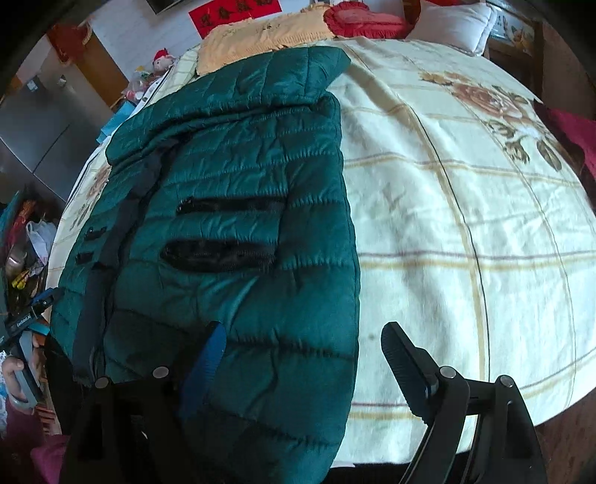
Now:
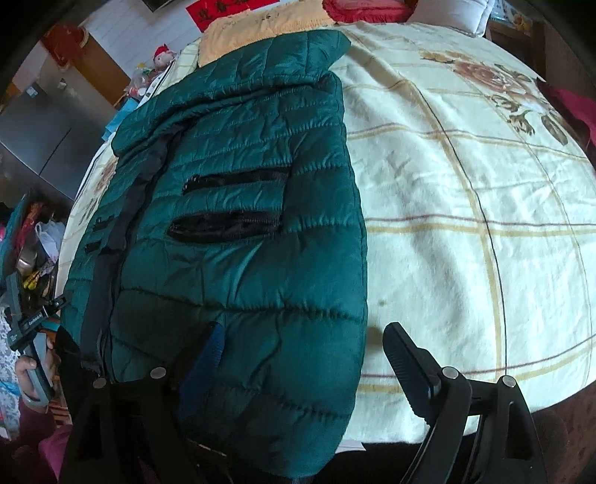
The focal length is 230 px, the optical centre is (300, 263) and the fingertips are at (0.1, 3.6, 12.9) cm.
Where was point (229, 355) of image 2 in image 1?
[225, 385]
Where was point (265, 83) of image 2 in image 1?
[263, 102]
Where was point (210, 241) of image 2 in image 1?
[205, 270]
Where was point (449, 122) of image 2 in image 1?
[445, 151]
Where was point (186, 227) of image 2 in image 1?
[180, 252]
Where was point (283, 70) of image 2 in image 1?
[282, 89]
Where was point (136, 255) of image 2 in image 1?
[129, 274]
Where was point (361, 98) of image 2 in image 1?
[359, 123]
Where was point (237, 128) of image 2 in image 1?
[234, 148]
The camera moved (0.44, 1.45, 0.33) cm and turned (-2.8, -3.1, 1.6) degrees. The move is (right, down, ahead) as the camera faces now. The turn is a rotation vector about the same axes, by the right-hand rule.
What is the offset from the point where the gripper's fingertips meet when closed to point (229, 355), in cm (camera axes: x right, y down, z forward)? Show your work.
Match in image 1: (225, 385)
Lens distortion: too large to triangulate
Estimated depth: about 11.0 cm
Right of the camera: about -3.7 cm
Down from the camera: about 4.8 cm
From the fingertips = (right, down, depth) - fingertips = (-3.7, 4.8, 11.0) - (0.1, 3.6, 12.9) = (-3.8, 1.2, -1.9) cm
Is that point where the fingertips would close? maybe
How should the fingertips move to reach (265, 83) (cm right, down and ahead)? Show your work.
Match in image 1: (263, 102)
Lens distortion: too large to triangulate
Estimated depth: about 20.4 cm
Right of the camera: about -4.0 cm
Down from the camera: about -21.1 cm
From the fingertips = (right, down, depth) - fingertips = (-4.0, -21.1, 20.4) - (0.1, 3.6, 12.9) = (-4.1, -24.7, 7.5) cm
Is that point where the fingertips would close? no
